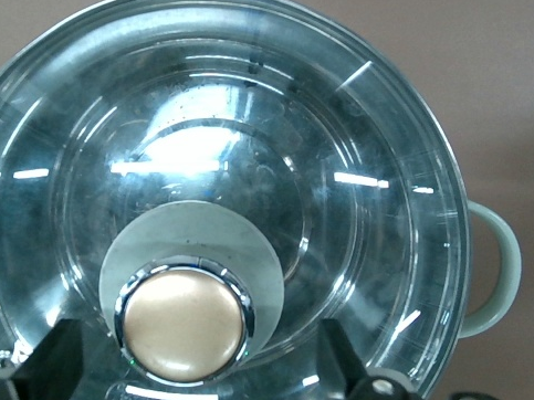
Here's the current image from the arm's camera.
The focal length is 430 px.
- Does the grey-green loop handle at x=500, y=302 lie closer than 9.1 centimeters to the tips of the claw? Answer yes or no.
- no
